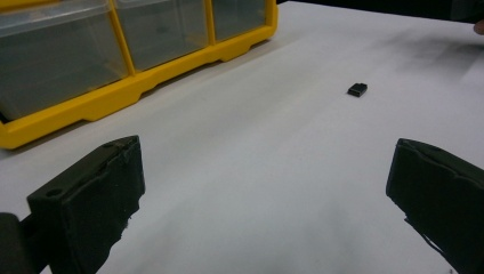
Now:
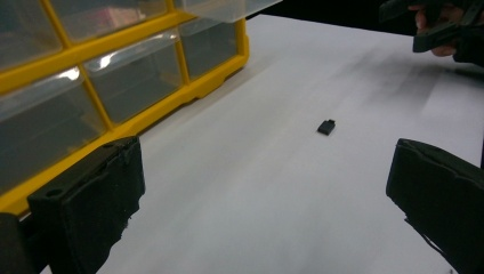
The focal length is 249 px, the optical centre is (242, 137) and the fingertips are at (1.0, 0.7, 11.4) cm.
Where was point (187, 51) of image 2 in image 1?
[216, 12]
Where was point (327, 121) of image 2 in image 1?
[358, 84]
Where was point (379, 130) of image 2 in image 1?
[413, 95]
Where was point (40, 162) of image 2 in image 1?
[59, 94]
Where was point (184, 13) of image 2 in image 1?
out of view
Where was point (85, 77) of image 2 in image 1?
[112, 7]
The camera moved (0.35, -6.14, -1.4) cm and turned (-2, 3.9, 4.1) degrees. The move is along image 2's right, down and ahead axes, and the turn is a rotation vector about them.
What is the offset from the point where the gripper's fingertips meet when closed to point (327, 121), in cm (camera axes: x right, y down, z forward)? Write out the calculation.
In image 1: (358, 84)
Lens distortion: small
Corrected for the turn = (358, 84) rotated by (2, -3.9, -4.1) degrees = (335, 69)
Disparity in y = 69 - 121 = -52 px
Pixels from centre = 69 - 137 = -68 px
Depth = (focal length × move down - pixels from centre × move ahead) / disparity = (249 × (-6.14) - (-68) × (-1.4)) / (-52) = (-1528.86 - 95.2) / (-52) = -1624.06 / (-52) = 31.2 cm
Right of the camera = (x - centre x) × depth / focal length = (327 - 242) × 31.2 / 249 = 10.7 cm
Down from the camera = (y - centre y) × depth / focal length = (121 - 137) × 31.2 / 249 = -2.0 cm
Offset = (right, down, depth) - fingertips = (10.7, -2.0, 31.2) - (1.0, 0.7, 11.4) = (9.7, -2.7, 19.8) cm
Between the fingers? no
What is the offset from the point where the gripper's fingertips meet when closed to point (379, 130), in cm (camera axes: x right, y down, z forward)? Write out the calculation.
In image 1: (413, 95)
Lens distortion: small
Corrected for the turn = (413, 95) rotated by (2, -3.9, -4.1) degrees = (387, 77)
Disparity in y = 77 - 130 = -53 px
Pixels from centre = 77 - 137 = -60 px
Depth = (focal length × move down - pixels from centre × move ahead) / disparity = (249 × (-6.14) - (-60) × (-1.4)) / (-53) = (-1528.86 - 84) / (-53) = -1612.86 / (-53) = 30.4 cm
Right of the camera ≈ 16.9 cm
Down from the camera ≈ -0.8 cm
Offset = (right, down, depth) - fingertips = (16.9, -0.8, 30.4) - (1.0, 0.7, 11.4) = (15.9, -1.5, 19.0) cm
Between the fingers? no
